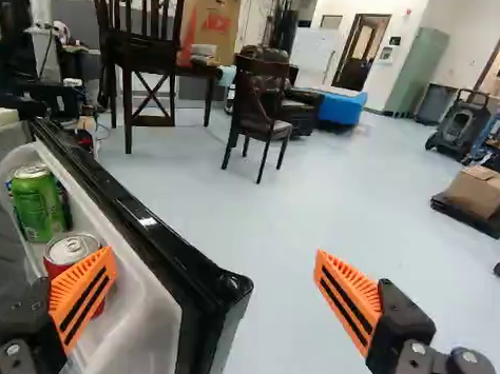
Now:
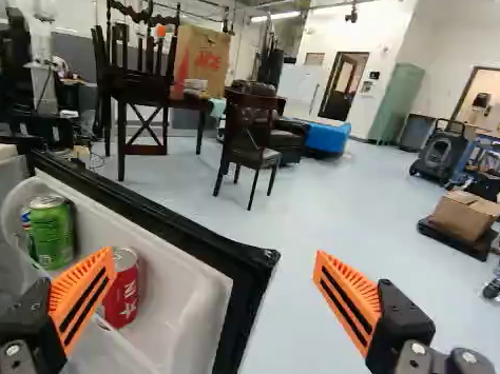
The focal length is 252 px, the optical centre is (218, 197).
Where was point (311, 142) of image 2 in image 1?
[324, 114]
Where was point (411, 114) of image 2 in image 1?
[432, 84]
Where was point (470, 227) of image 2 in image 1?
[486, 203]
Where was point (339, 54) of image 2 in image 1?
[357, 16]
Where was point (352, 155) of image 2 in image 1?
[367, 128]
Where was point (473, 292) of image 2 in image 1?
[483, 270]
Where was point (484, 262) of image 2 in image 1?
[497, 240]
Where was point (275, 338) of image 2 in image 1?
[283, 309]
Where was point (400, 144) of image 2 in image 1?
[417, 117]
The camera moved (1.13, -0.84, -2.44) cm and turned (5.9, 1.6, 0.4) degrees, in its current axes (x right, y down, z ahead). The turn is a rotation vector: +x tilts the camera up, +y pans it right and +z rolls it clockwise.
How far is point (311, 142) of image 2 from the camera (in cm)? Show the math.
Same point in image 1: (324, 114)
Lens distortion: small
Corrected for the turn = (324, 114) rotated by (-5.9, -1.6, -0.4) degrees = (313, 142)
Shift in x = 313 - 311 = 2 px, too small to triangulate
Depth ≈ 403.8 cm
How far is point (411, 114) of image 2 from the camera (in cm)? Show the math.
Same point in image 1: (432, 84)
Lens distortion: small
Corrected for the turn = (432, 84) rotated by (-5.9, -1.6, -0.4) degrees = (412, 115)
Shift in x = 412 - 411 = 1 px, too small to triangulate
Depth ≈ 625.3 cm
